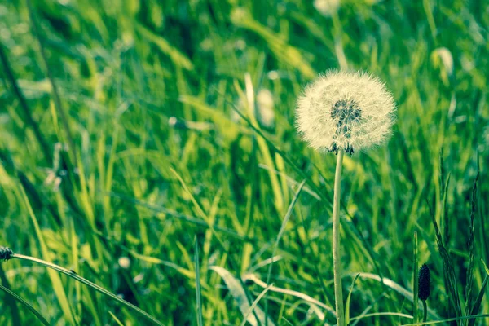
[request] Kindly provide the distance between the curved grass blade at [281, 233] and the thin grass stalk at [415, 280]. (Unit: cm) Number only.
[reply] 7.4
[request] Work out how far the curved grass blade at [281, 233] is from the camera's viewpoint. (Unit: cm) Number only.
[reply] 37.7
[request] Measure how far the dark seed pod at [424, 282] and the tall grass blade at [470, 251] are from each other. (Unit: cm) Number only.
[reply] 2.8
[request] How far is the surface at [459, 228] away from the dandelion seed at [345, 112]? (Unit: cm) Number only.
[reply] 17.2
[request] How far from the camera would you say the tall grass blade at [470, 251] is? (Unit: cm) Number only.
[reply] 33.8
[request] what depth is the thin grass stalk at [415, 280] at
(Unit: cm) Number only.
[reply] 33.6
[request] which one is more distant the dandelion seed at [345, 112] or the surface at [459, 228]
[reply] surface at [459, 228]
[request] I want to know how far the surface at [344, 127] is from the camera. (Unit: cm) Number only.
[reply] 33.2
